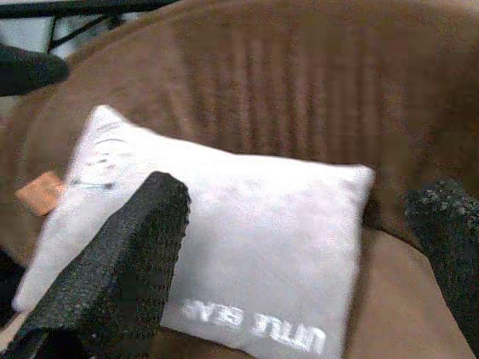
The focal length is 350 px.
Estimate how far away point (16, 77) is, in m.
0.214
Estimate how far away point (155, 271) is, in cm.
7.6
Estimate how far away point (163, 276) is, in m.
0.081
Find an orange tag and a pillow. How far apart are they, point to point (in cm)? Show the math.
Orange tag: pixel (39, 193), depth ≈ 48.0 cm
Pillow: pixel (239, 252), depth ≈ 37.8 cm
Offset across the image ≈ 29.5 cm
Depth offset = 48.0 - 37.8 = 10.2 cm
Distance = √(offset across the image² + depth offset²) = √(29.5² + 10.2²) = 31.2 cm
